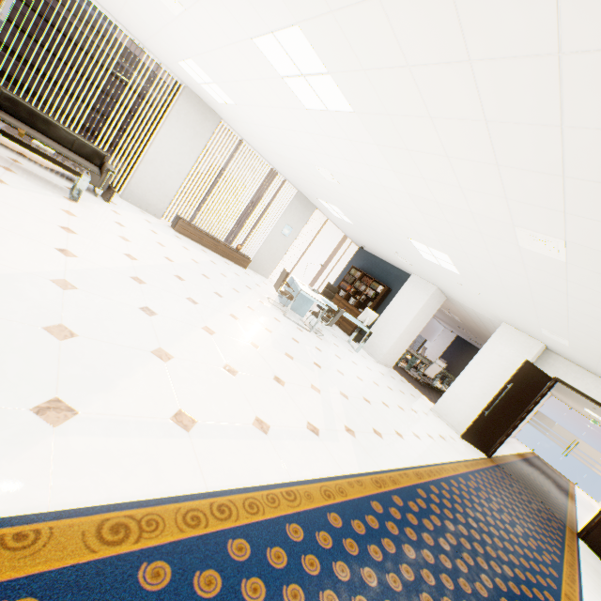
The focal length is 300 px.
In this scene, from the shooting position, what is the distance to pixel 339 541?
2.00 m

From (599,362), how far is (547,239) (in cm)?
447

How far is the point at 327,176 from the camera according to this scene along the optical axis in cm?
614

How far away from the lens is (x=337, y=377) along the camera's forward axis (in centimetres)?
534

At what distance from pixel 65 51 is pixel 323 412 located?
6414 cm

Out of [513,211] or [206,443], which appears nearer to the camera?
[206,443]

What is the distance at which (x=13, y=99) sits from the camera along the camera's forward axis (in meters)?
5.11

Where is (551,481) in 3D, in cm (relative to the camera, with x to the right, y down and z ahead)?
(884, 636, 1058)

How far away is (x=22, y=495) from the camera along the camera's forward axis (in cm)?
119

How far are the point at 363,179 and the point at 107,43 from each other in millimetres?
61949

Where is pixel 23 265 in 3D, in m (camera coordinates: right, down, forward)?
(-2.31, -0.29, 2.51)

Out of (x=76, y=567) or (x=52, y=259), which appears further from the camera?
(x=52, y=259)

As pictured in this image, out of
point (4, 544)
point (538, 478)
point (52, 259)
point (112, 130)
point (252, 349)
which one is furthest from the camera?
point (112, 130)

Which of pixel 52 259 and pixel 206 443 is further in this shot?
pixel 52 259

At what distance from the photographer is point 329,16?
230cm

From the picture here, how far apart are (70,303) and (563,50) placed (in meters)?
3.58

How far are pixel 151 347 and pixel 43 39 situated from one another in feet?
209

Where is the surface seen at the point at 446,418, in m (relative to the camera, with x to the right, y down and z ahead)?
(3.84, 3.10, 7.91)

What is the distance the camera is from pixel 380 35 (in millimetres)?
2150

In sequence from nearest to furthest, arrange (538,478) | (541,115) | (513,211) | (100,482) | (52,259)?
1. (100,482)
2. (541,115)
3. (52,259)
4. (513,211)
5. (538,478)

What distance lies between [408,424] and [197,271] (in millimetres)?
4845

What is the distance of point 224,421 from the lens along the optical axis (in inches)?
93.2

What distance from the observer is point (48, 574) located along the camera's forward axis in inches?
41.0
